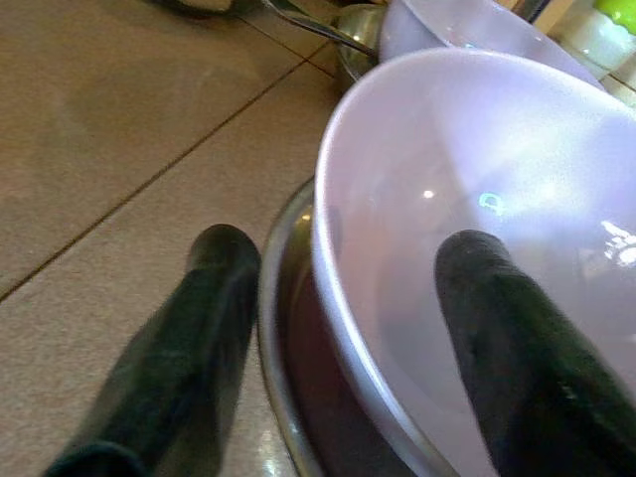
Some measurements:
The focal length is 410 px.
camera depth of the spot at pixel <529, 375>	62 millimetres
camera-to-spot at pixel <19, 37> distance	172 millimetres
less depth (the spot at pixel <58, 437> vs the spot at pixel <141, 235>)	the spot at pixel <58, 437>
the spot at pixel <316, 229> distance to camera	87 millimetres
the spot at pixel <595, 162> observed depth	145 millimetres
depth to the spot at pixel <439, 291>	101 millimetres
